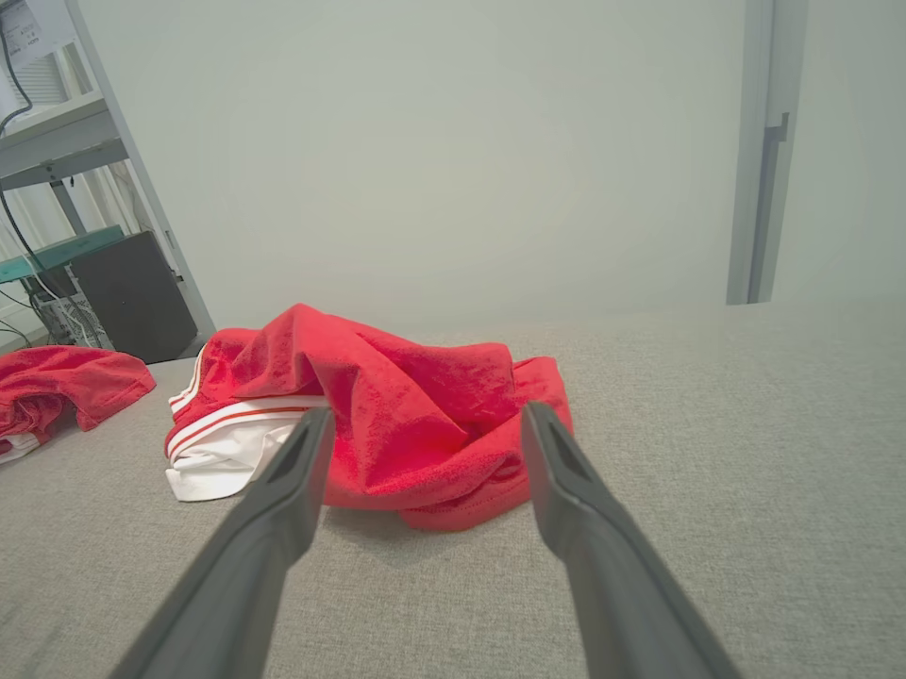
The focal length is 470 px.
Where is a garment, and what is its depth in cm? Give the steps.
Pixel: (427, 402)
Opposite edges: (359, 507), (380, 331)
Span in the image = sqrt((380 - 359)^2 + (507 - 331)^2) = 177 px
Physical span: about 9.6 cm
Depth = focal length * physical span / span in the image = 470 * 9.6 / 177 = 25.5 cm
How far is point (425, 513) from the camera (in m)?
0.241
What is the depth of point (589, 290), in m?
0.736
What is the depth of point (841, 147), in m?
0.565
